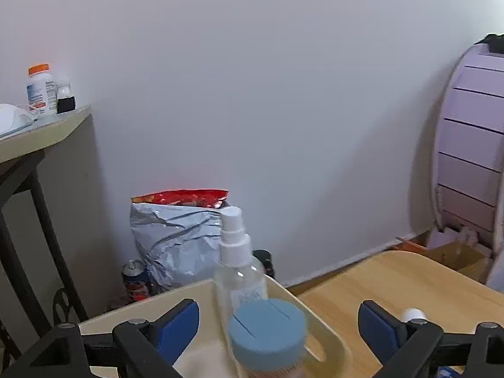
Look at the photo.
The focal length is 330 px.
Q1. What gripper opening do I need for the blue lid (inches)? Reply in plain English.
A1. My estimate is 1.8 inches.

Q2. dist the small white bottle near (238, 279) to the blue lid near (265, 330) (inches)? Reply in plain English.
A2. 1.7 inches

